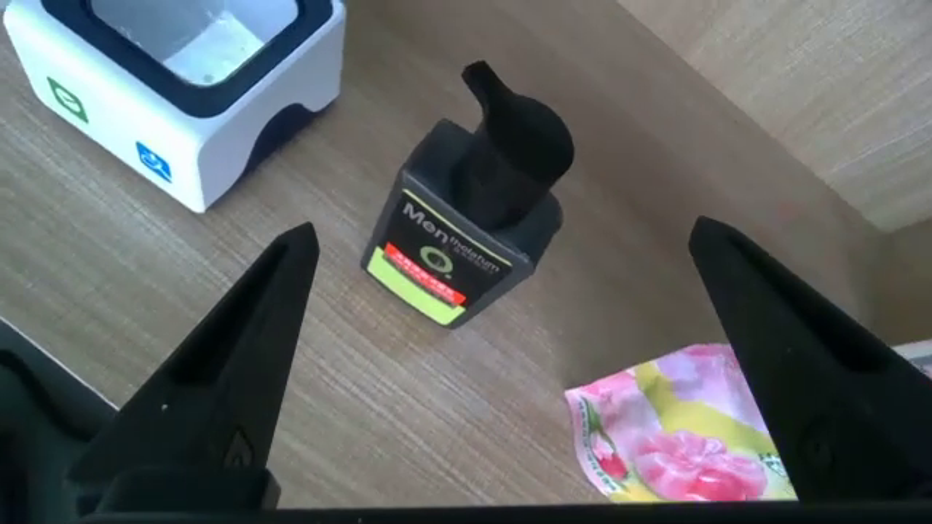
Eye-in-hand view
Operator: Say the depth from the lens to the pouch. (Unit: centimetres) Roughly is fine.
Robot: 18 cm
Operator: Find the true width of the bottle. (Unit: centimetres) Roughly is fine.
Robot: 6 cm
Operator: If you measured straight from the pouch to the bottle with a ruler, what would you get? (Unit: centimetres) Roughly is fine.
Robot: 12 cm
